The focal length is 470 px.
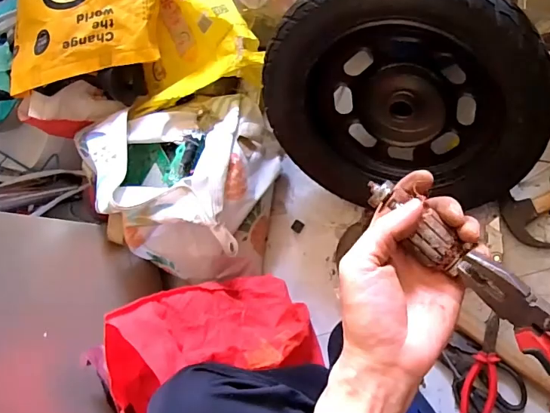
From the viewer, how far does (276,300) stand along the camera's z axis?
74.6 centimetres

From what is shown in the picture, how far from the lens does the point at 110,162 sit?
728mm

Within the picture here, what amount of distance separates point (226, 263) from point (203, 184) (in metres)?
0.154

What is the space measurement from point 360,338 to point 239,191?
1.499 ft

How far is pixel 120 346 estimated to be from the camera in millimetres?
526

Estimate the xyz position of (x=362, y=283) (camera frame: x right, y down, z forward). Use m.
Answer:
(0.055, 0.048, 0.284)

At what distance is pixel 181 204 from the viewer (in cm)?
67.1

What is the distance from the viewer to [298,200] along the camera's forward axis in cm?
83.9

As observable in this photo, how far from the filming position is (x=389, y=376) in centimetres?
28.4

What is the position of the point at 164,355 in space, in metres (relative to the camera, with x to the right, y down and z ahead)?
(-0.132, 0.158, 0.503)

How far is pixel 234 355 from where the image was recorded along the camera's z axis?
612 mm

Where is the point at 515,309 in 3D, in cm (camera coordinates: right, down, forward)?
(15.4, 6.4, 26.5)

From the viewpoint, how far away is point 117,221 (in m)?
0.755

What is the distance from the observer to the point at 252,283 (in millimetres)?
751
